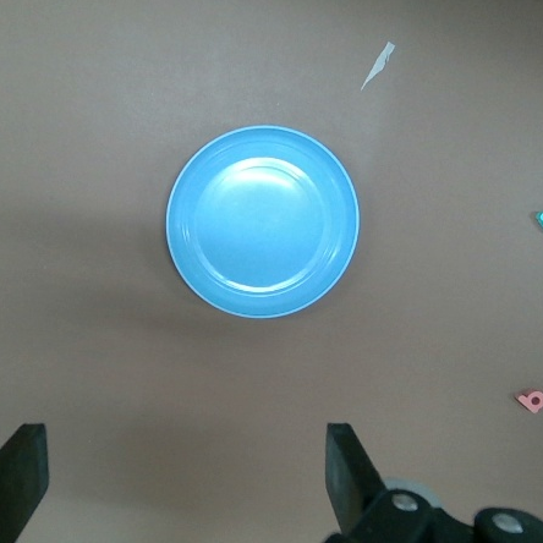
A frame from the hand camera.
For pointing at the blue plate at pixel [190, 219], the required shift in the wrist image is up.
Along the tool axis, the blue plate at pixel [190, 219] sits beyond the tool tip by 33 cm.
